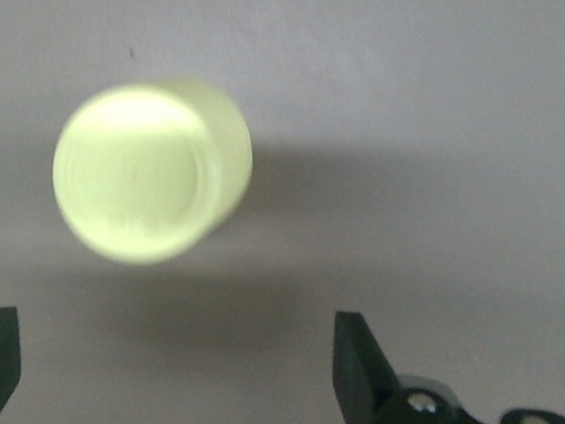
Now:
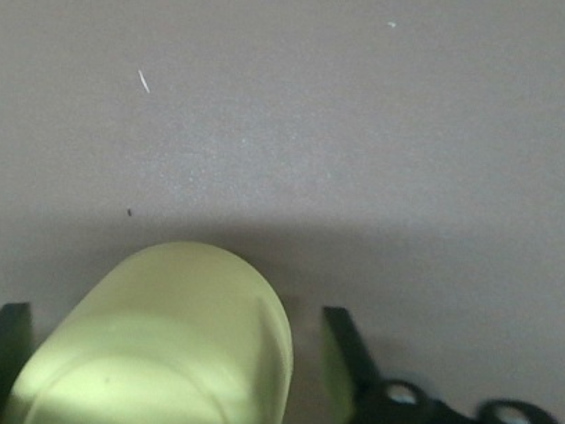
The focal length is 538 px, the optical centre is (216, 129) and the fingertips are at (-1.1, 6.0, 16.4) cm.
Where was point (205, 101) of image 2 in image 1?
out of view
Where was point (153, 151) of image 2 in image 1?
[149, 7]
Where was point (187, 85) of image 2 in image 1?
out of view
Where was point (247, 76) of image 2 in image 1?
out of view
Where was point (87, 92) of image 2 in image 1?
out of view
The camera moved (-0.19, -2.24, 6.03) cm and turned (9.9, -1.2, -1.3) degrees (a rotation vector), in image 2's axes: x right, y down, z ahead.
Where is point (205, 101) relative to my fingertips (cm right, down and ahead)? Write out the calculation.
Same point in image 1: out of view, so can't triangulate
Estimated depth: about 20.2 cm
Right of the camera = (x - centre x) * depth / focal length = (205 - 216) * 20.2 / 538 = -0.4 cm
Down from the camera = (y - centre y) * depth / focal length = (101 - 129) * 20.2 / 538 = -1.1 cm
Offset = (right, down, depth) - fingertips = (-0.4, -1.1, 20.2) - (-1.1, 6.0, 16.4) = (0.7, -7.1, 3.8) cm
Is that point where the fingertips would close? no
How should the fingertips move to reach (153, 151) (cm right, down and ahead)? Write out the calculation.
Same point in image 1: (149, 7)
Lens distortion: small
With the camera's turn undone = (149, 7) rotated by (-9.9, 1.2, 1.3) degrees = (164, 101)
Shift in y = 101 - 151 = -50 px
Pixels from centre = 101 - 129 = -28 px
Depth = (focal length * move down - pixels from centre * move ahead) / shift = (538 * (-2.24) - (-28) * 6.03) / (-50) = (-1205.12 - (-168.84)) / (-50) = -1036.28 / (-50) = 20.7 cm
Right of the camera = (x - centre x) * depth / focal length = (153 - 216) * 20.7 / 538 = -2.4 cm
Down from the camera = (y - centre y) * depth / focal length = (151 - 129) * 20.7 / 538 = 0.8 cm
Offset = (right, down, depth) - fingertips = (-2.4, 0.8, 20.7) - (-1.1, 6.0, 16.4) = (-1.3, -5.2, 4.3) cm
Is that point where the fingertips would close? no
